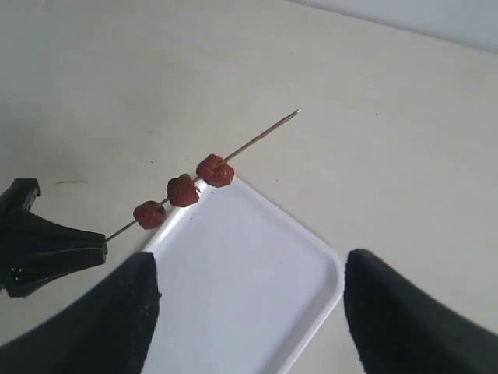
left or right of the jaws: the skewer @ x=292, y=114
Right, that's it.

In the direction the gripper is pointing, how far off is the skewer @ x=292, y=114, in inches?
12.5 inches more.

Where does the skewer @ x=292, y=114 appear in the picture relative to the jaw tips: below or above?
The skewer @ x=292, y=114 appears above the jaw tips in the picture.

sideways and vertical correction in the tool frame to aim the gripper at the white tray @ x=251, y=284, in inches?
It's 0.2 inches right and 6.3 inches down in the gripper's frame.

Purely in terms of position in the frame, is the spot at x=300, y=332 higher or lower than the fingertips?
In the frame, the spot at x=300, y=332 appears lower than the fingertips.

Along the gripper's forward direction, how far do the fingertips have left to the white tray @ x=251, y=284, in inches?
8.3 inches or so.

